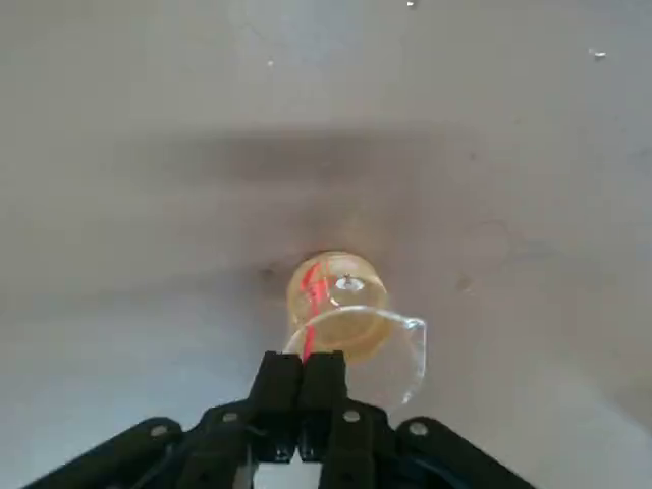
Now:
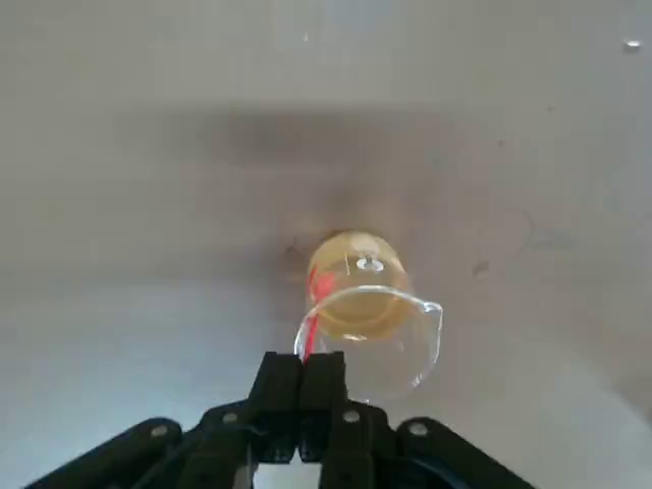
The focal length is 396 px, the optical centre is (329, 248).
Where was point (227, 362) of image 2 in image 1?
[213, 386]
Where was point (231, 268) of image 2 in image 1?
[212, 292]
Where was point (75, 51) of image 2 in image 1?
[49, 87]
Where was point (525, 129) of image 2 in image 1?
[495, 144]
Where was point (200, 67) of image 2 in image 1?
[170, 98]
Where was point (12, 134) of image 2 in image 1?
out of view
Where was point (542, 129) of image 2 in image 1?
[513, 143]
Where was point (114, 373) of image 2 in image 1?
[100, 401]
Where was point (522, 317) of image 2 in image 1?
[508, 330]
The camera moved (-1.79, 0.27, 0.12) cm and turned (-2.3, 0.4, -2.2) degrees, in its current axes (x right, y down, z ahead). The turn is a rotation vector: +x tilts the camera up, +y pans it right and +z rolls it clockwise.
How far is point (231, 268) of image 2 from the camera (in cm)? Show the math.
Same point in image 1: (212, 292)
Lens distortion: small
With the camera's turn undone = (212, 292) rotated by (2.3, -0.4, 2.2) degrees = (208, 271)
Disparity in x = 208 - 231 = -23 px
Pixels from centre = 208 - 329 = -121 px
Depth = (focal length × move right - pixels from centre × move ahead) / disparity = (396 × (-1.79) - (-121) × 0.12) / (-23) = (-708.84 - (-14.52)) / (-23) = -694.32 / (-23) = 30.2 cm
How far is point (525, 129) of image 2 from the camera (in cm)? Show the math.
Same point in image 1: (495, 144)
Lens distortion: small
With the camera's turn undone = (495, 144) rotated by (2.3, -0.4, 2.2) degrees = (498, 134)
Disparity in x = 498 - 525 = -27 px
Pixels from centre = 498 - 329 = 169 px
Depth = (focal length × move right - pixels from centre × move ahead) / disparity = (396 × (-1.79) - 169 × 0.12) / (-27) = (-708.84 - 20.28) / (-27) = -729.12 / (-27) = 27.0 cm
